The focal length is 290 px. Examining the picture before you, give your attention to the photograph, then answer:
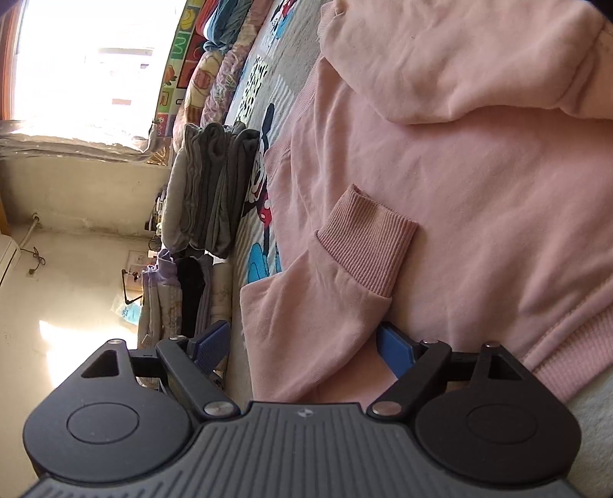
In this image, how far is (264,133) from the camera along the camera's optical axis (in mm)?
424

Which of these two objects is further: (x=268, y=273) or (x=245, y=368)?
(x=245, y=368)

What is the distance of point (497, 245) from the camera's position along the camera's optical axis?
0.089 meters

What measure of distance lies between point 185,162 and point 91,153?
150.6 cm

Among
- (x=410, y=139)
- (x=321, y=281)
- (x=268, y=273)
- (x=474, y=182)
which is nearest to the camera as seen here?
(x=474, y=182)

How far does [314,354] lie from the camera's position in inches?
6.49

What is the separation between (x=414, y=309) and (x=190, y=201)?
1.535 feet

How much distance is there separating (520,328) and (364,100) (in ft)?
0.557

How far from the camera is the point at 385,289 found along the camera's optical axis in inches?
5.43

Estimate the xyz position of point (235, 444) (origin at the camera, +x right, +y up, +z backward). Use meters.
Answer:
(-0.012, -0.033, -0.042)

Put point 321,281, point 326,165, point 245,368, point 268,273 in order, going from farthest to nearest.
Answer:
point 245,368, point 268,273, point 326,165, point 321,281

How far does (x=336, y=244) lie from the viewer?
0.553ft

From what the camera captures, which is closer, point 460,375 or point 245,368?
point 460,375

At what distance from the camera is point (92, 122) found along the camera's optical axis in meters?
1.335

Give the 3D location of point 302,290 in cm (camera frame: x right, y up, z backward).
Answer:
(0.0, -2.2, -18.7)

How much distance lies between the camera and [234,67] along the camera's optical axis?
0.968 meters

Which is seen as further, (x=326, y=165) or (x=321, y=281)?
(x=326, y=165)

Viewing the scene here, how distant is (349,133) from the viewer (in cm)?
18.6

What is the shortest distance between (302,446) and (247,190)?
18.87 inches

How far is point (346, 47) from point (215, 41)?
1104 mm

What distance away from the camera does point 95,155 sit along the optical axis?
1.366 m

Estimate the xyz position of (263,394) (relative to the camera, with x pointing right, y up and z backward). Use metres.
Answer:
(-0.027, -0.096, -0.185)

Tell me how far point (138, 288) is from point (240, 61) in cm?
153.8
